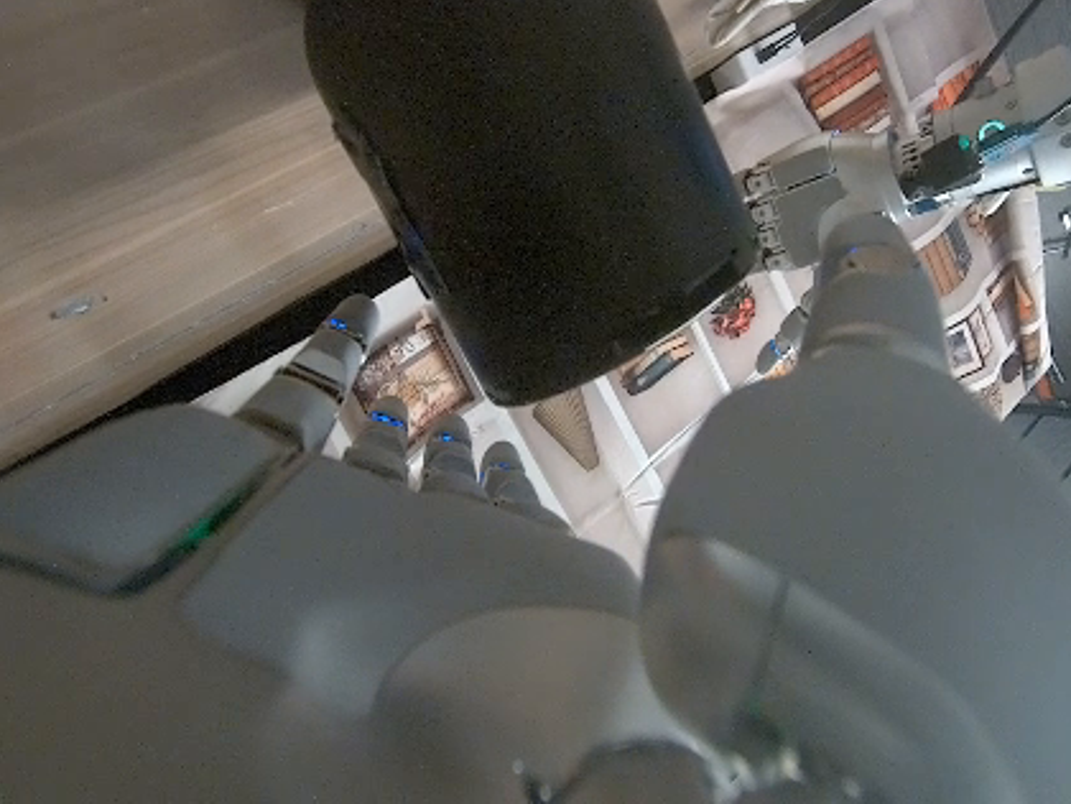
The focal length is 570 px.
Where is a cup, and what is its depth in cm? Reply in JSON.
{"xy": [513, 116], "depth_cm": 12.6}
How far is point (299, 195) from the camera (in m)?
0.31
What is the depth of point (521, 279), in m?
0.14
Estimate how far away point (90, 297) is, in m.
0.27
